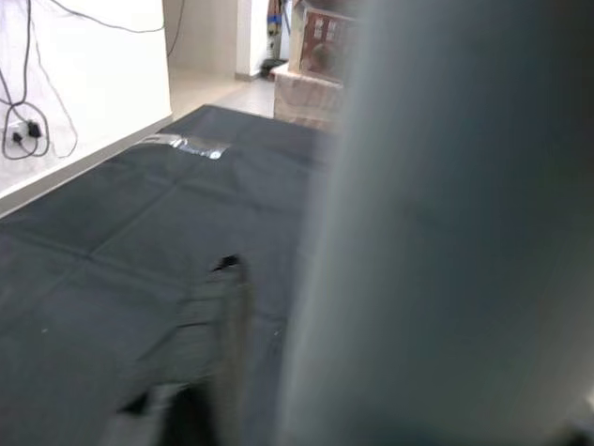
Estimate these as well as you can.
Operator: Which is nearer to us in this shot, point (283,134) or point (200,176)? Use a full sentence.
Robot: Of the two, point (283,134) and point (200,176), the one nearest the camera is point (200,176).
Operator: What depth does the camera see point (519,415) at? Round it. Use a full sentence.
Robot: Point (519,415) is at a depth of 6 cm.
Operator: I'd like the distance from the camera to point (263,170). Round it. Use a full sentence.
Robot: Point (263,170) is at a depth of 67 cm.
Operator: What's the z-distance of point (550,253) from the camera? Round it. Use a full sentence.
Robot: The depth of point (550,253) is 5 cm.
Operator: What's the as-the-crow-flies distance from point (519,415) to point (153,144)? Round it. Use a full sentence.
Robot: The actual distance between point (519,415) and point (153,144) is close to 72 cm.
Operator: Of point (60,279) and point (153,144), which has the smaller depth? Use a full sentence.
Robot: Between point (60,279) and point (153,144), the one closer to the camera is point (60,279).
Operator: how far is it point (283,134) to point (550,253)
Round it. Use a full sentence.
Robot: The Euclidean distance from point (283,134) to point (550,253) measures 79 cm.
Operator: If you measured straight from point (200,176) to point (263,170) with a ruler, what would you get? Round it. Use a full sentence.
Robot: Taking depth into account, point (200,176) and point (263,170) are 11 cm apart.
